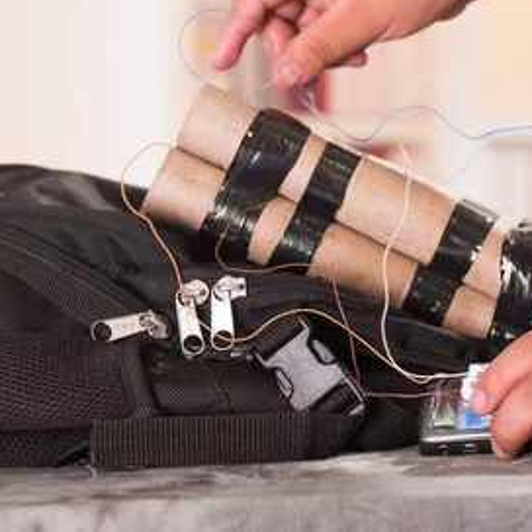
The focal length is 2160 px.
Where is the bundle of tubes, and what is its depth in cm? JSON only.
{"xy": [354, 223], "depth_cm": 117.3}
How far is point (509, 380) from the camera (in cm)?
104.7
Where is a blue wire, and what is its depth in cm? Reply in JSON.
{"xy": [437, 114], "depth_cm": 115.7}
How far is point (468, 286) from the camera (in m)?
1.171
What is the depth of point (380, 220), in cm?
116.9
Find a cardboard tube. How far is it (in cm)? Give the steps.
Position in the image: (331, 255)
Edges: (155, 180), (491, 317)
Apparent span = √((491 - 155)² + (317 - 180)²) = 363 px
True span ≈ 19.6 cm
Depth = focal length · true span / apparent span = 2160 · 19.6 / 363 = 116.6 cm
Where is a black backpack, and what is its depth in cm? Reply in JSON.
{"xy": [87, 339], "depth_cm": 108.0}
